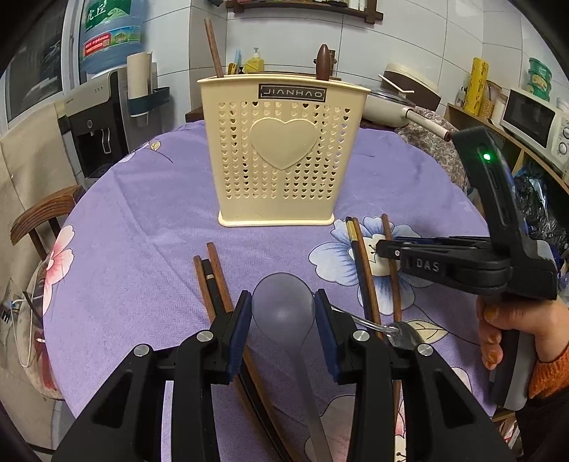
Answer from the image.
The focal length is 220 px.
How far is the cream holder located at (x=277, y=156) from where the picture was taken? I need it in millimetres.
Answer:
183 millimetres
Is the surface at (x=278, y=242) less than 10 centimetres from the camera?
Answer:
no
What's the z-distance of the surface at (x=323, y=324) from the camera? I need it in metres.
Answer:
0.089 metres
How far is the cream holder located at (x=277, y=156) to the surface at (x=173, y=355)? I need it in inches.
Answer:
6.7 inches
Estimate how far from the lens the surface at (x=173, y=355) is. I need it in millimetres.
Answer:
67 millimetres
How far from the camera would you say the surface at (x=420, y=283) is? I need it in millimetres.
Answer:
191 millimetres
